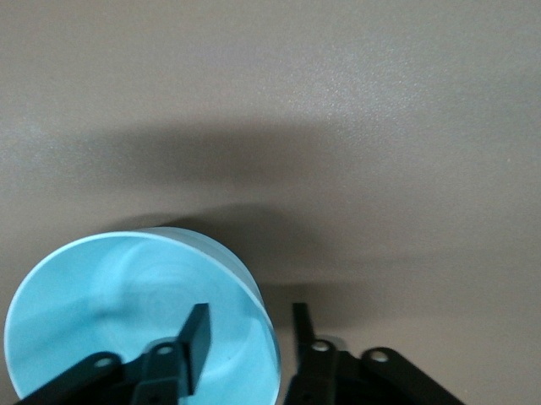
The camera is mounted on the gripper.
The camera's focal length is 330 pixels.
The light blue bowl at pixel (101, 313) sits 18 centimeters from the camera.
The distance from the camera to the point at (128, 101) is 16 centimeters.
In this image, the depth of the point at (351, 169) is roughly 16 centimeters.
The distance between the lens and the point at (54, 220) is 18 centimeters.
The camera is separated from the point at (34, 45) by 16 centimeters.
The point at (418, 306) has a depth from the camera of 18 centimeters.
